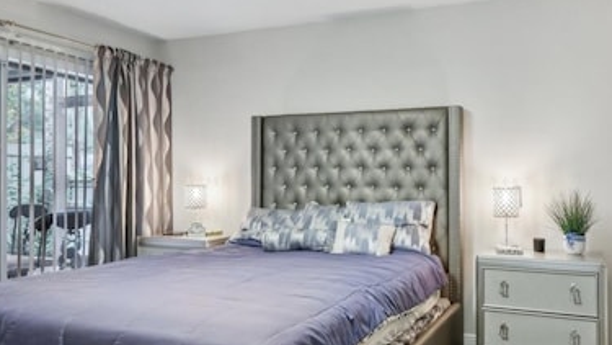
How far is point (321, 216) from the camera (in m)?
3.352
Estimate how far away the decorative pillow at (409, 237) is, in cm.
310.7
